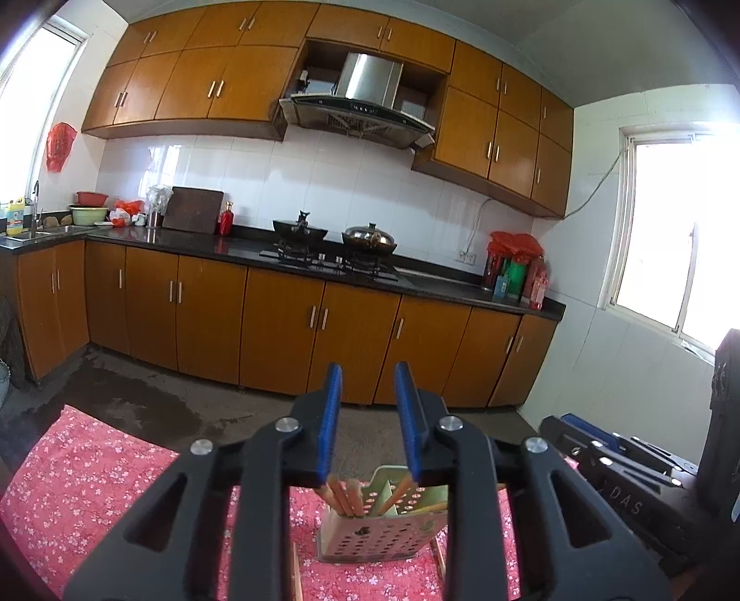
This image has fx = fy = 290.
Quick one: depth of the cabinet counter at (x=231, y=249)? A rough figure will do.
Answer: 4 feet
Can you tell me which is farther away, the surface at (x=529, y=376) or the pale green perforated utensil holder at (x=384, y=523)?
Answer: the surface at (x=529, y=376)
Would you say the surface at (x=267, y=165) is behind the surface at (x=241, y=407), depth-wise, from the camera's view?
Answer: yes
What distance separates the surface at (x=244, y=124) from the camera? A rough figure will do.
Answer: 4 feet
Could you figure out which of the surface at (x=513, y=247) and the surface at (x=303, y=317) is farther away?
Answer: the surface at (x=513, y=247)
Report the point-to-point distance between the pale green perforated utensil holder at (x=384, y=523) and the cabinet counter at (x=231, y=249). A rough figure will do.
Answer: 5 feet
